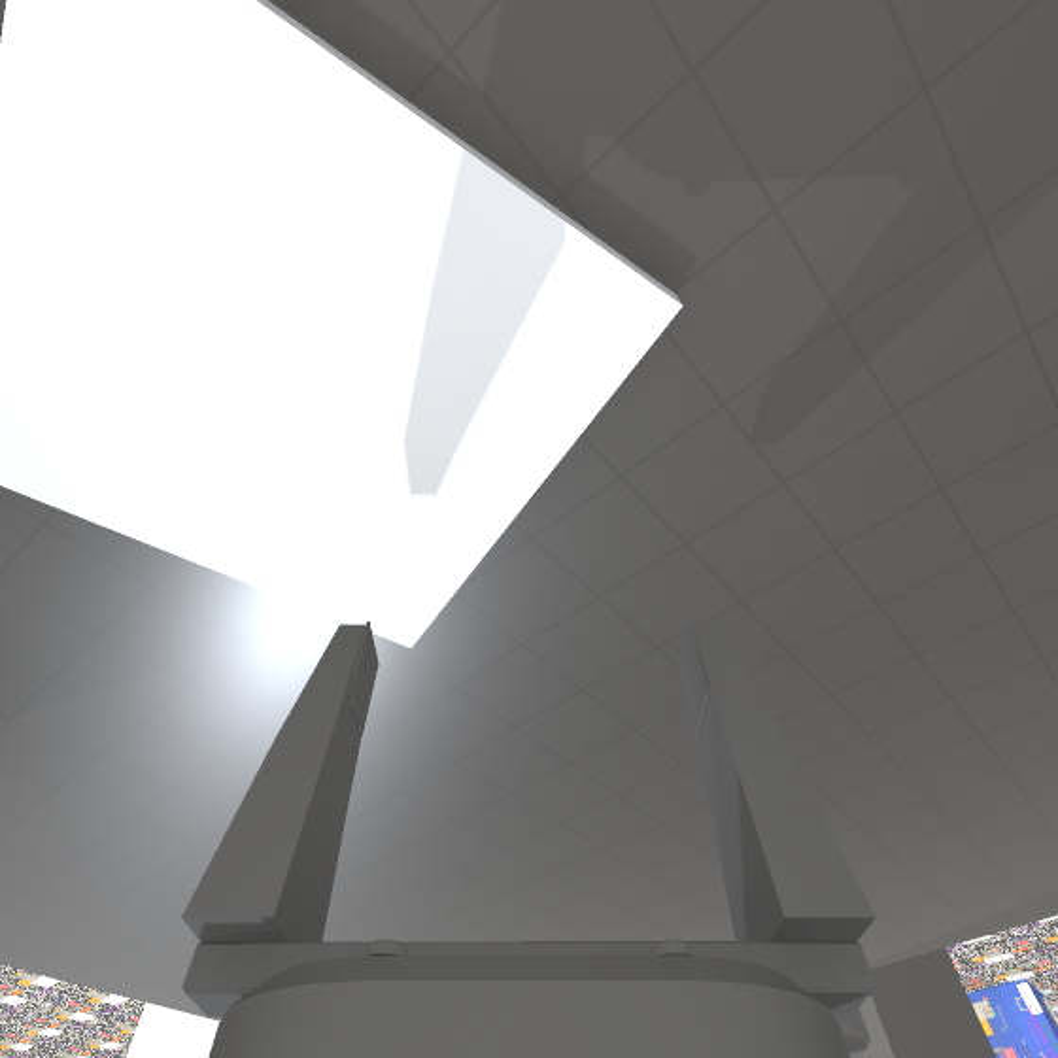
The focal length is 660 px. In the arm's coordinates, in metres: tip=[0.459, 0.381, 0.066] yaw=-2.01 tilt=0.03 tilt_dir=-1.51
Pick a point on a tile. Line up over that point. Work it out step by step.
Tile: pixel (284, 308)
Spot straight below the gripper: (525, 543)
Error right in the image ~ -0.044 m
Error up in the image ~ 0.062 m
Image right, in the arm's axes = (cos(yaw), sin(yaw)) = (cos(-2.01), sin(-2.01)) = (-0.425, -0.905)
Image up, in the arm's axes = (-sin(yaw), cos(yaw)) = (0.905, -0.425)
Move = error right * image right + error up * image up = -0.044 * (-0.425, -0.905) + 0.062 * (0.905, -0.425) = (0.075, 0.013) m
Goal = tip + move = (0.459, 0.381) + (0.075, 0.013) = (0.534, 0.394) m
Length of the move = sqrt(0.075**2 + 0.013**2) = 0.076 m
Lined up before the move (within 0.02 m)? 0.076 >= 0.02, so no
